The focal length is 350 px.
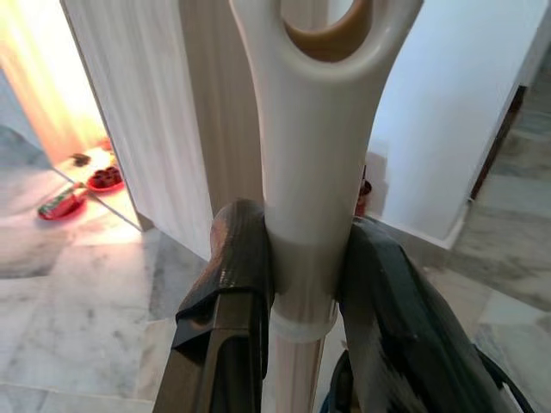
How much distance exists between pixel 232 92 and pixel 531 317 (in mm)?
953

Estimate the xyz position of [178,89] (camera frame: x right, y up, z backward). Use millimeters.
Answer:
(-186, 217, -667)

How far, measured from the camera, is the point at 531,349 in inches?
34.12

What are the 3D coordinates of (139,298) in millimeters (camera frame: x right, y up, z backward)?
(-389, -264, -994)

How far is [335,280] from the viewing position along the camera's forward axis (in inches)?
3.57

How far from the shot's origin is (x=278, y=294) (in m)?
0.09

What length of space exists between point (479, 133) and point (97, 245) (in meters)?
1.16

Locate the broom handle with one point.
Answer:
[315,154]

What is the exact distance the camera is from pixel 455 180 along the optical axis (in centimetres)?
88.9

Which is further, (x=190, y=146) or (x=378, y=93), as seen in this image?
(x=190, y=146)

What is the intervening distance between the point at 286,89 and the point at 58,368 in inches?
40.92

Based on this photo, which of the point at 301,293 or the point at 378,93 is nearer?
the point at 378,93

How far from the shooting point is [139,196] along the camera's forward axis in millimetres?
1069

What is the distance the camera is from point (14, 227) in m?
1.24

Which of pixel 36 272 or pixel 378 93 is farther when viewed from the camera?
pixel 36 272

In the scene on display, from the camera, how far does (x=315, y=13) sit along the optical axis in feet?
2.74

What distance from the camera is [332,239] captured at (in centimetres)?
8.0
